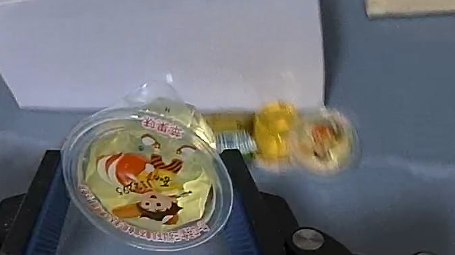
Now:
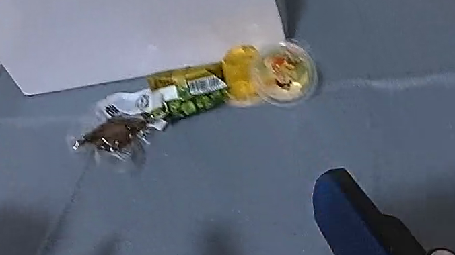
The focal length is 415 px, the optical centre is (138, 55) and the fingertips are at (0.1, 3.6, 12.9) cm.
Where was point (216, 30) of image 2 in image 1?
[245, 74]
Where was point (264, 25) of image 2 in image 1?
[301, 76]
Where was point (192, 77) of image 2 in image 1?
[218, 128]
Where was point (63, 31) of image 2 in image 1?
[73, 49]
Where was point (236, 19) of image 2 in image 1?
[270, 65]
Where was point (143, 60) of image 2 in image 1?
[155, 90]
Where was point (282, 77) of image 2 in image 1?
[321, 147]
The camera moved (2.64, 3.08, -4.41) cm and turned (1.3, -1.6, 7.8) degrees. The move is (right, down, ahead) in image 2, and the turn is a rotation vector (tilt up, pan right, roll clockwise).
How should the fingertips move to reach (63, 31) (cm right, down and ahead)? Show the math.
In image 1: (73, 49)
Lens distortion: small
Corrected for the turn = (73, 49) rotated by (-1.3, 1.6, -7.8) degrees = (85, 66)
Shift in y = 66 − 31 = 35 px
Pixels from centre = 66 − 55 = 11 px
Depth = (focal length × move down − pixels from centre × move ahead) ÷ shift = (415 × 3.08 − 11 × (-4.41)) ÷ 35 = (1278.2 − (-48.51)) ÷ 35 = 1326.71 ÷ 35 = 37.9 cm
Right of the camera = (x − centre x) × depth ÷ focal length = (63 − 138) × 37.9 ÷ 415 = -6.8 cm
Down from the camera = (y − centre y) × depth ÷ focal length = (31 − 55) × 37.9 ÷ 415 = -2.2 cm
From the fingertips = (right, down, depth) − fingertips = (-6.8, -2.2, 37.9) − (0.1, 3.6, 12.9) = (-6.9, -5.8, 25.0) cm
Would closing now pinch that exact spot? no
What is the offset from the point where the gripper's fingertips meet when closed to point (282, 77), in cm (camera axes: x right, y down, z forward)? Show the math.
In image 1: (321, 147)
Lens distortion: too large to triangulate
Estimated depth ≈ 27.4 cm
Right of the camera ≈ 9.9 cm
Down from the camera ≈ 1.5 cm
From the fingertips = (right, down, depth) − fingertips = (9.9, 1.5, 27.4) − (0.1, 3.6, 12.9) = (9.8, -2.1, 14.5) cm
Would closing now pinch that exact spot? no
